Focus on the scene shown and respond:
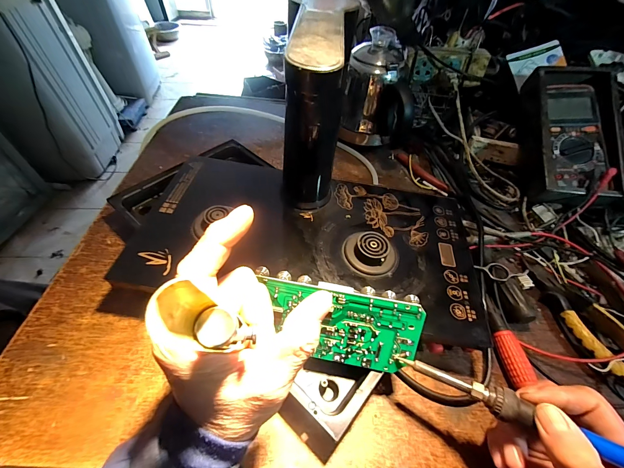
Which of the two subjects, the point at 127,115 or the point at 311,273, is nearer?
the point at 311,273

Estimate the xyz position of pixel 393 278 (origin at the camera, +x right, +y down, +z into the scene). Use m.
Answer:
(0.084, 0.046, 0.296)

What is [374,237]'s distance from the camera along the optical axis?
30.7 centimetres

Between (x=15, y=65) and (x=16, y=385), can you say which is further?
(x=15, y=65)

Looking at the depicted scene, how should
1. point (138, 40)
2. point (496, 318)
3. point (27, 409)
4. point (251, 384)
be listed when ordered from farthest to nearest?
point (138, 40) > point (496, 318) > point (27, 409) > point (251, 384)

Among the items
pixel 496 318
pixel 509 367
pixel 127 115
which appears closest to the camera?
pixel 509 367

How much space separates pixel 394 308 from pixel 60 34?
1862mm

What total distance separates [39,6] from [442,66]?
65.59 inches

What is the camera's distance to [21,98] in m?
1.12

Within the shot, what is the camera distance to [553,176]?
1.329ft

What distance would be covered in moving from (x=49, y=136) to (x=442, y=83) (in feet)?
5.04

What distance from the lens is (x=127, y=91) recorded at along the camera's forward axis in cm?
185.9

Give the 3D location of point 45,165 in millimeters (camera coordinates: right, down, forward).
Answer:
(-1205, -310, 1296)

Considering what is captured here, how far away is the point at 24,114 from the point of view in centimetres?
115.0

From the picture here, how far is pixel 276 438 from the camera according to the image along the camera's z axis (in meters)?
0.25

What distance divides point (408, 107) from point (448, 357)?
13.05 inches

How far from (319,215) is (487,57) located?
0.40 meters

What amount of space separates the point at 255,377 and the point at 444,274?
0.759 ft

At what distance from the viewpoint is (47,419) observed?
0.774 ft

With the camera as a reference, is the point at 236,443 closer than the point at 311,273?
Yes

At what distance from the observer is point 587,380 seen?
29.6 cm

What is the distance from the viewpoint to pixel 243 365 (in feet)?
0.53

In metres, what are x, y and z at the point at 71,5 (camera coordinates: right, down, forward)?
(-1.264, -1.202, 1.506)
